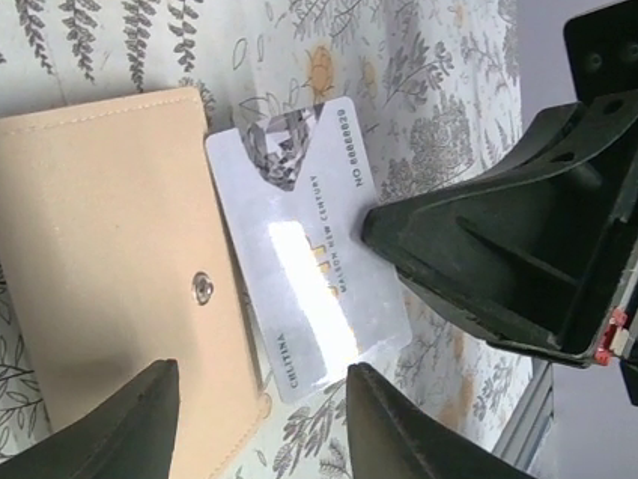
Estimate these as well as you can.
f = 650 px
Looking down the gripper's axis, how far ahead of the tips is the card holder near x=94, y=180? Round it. 0.03 m
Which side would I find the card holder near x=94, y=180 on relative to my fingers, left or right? Left
